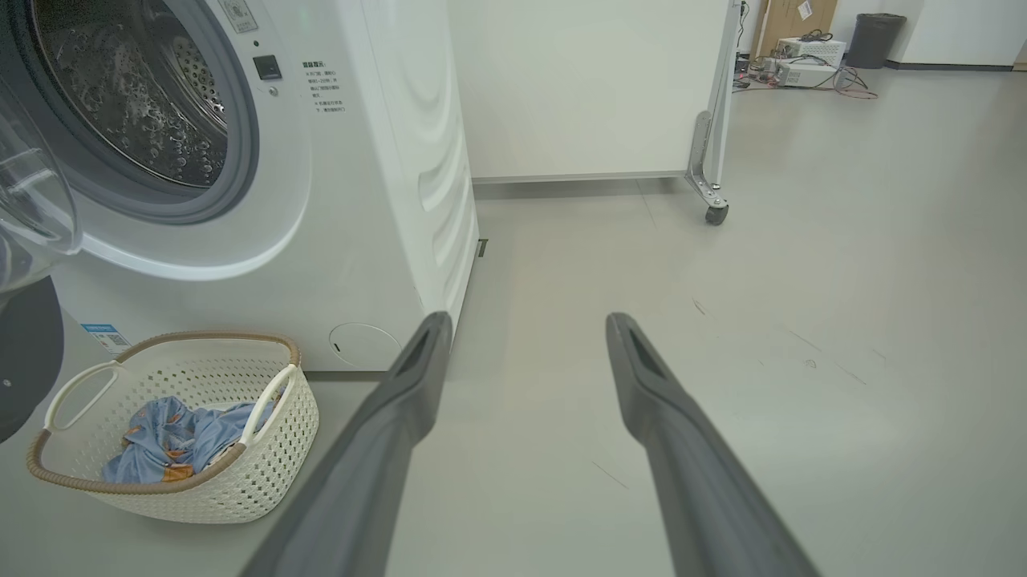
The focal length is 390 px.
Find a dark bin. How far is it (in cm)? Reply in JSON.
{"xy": [878, 26], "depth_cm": 206.8}
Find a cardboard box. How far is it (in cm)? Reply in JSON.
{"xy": [786, 30], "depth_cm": 233.0}
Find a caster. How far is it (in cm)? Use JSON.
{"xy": [715, 213], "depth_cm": 96.9}
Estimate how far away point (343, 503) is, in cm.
6.3
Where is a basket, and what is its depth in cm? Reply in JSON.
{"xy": [222, 369], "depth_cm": 60.9}
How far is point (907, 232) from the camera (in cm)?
89.4
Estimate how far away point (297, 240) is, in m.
0.490
